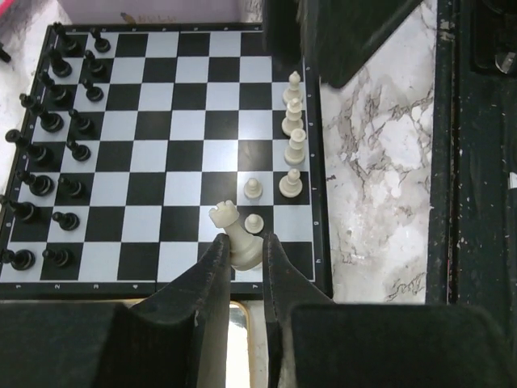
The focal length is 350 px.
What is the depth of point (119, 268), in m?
0.283
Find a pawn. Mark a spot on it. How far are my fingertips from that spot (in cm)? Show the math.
Where the fingertips would meet: at (247, 242), depth: about 14.9 cm
Pawn: at (65, 218), depth: about 28.3 cm
Ahead = object depth - fingertip depth = 28.3 - 14.9 = 13.4 cm
Right of the fingertips: about -15.5 cm
Down from the fingertips: about -0.2 cm
Distance = sqrt(ahead^2 + right^2 + down^2) = sqrt(13.4^2 + (-15.5)^2 + (-0.2)^2) = 20.5 cm
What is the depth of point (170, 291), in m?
0.087
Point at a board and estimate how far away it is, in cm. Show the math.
Location: (187, 116)
Edge pixels: (13, 162), (323, 161)
Apparent size = sqrt((323 - 13)^2 + (162 - 161)^2) = 310 px
True size: about 28.0 cm
Distance from the camera = focal length * true size / apparent size = 350 * 28.0 / 310 = 31.6 cm
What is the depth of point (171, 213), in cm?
29.7
